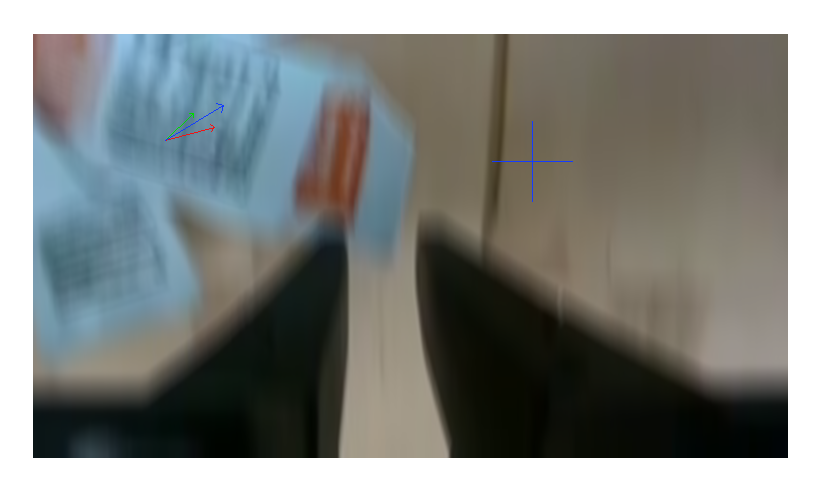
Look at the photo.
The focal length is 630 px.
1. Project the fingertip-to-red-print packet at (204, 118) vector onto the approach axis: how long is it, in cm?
1.1 cm
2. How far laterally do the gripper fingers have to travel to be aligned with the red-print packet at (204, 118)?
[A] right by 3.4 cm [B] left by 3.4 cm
B
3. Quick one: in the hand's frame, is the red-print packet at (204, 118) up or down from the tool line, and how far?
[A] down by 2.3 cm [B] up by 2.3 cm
B
